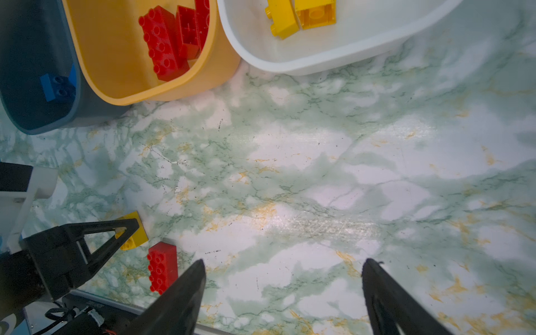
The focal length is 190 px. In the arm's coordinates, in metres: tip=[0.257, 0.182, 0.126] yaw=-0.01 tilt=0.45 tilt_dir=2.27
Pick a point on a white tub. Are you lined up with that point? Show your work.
White tub: at (377, 24)
Spot straight below the gripper: (310, 199)
Error right in the picture: about 0.053 m
Error up in the picture: about 0.154 m
Picture right, in the arm's axes = (cos(yaw), sin(yaw)) = (cos(-0.01), sin(-0.01)) = (1.000, -0.010)
Picture up, in the arm's axes = (-sin(yaw), cos(yaw)) = (0.010, 1.000)
Move = error right * picture right + error up * picture up = 0.053 * (1.000, -0.010) + 0.154 * (0.010, 1.000) = (0.055, 0.153) m
Target = tip + move = (0.257, 0.182) + (0.055, 0.153) = (0.312, 0.335) m
Length of the move = sqrt(0.055^2 + 0.153^2) = 0.163 m
Lined up (within 0.02 m)? 0.163 >= 0.02, so no
